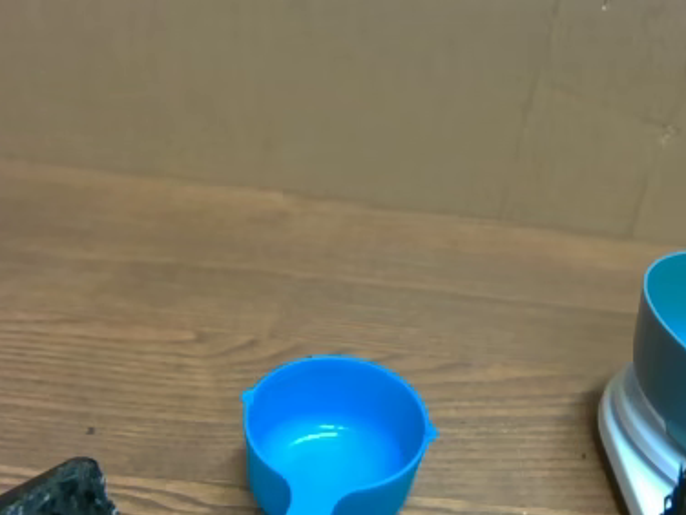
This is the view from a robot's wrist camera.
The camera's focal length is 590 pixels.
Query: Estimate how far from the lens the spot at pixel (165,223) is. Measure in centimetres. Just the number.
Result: 53.4
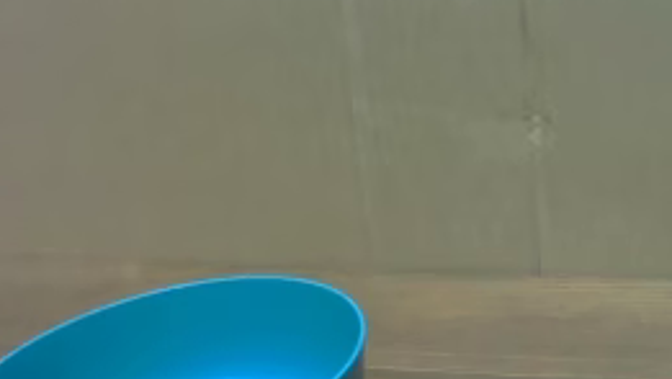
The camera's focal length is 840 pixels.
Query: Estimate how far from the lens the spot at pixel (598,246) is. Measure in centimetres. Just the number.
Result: 61.6
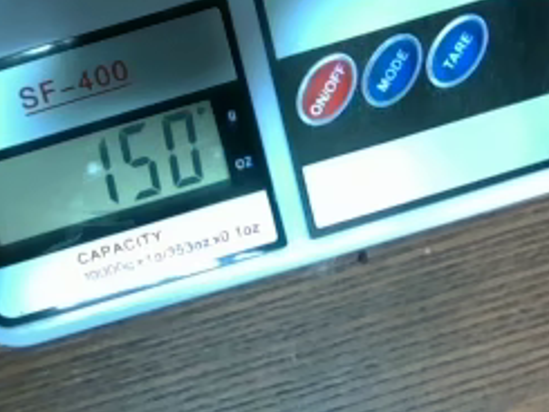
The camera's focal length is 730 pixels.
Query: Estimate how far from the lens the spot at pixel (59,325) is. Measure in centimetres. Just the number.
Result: 16.1
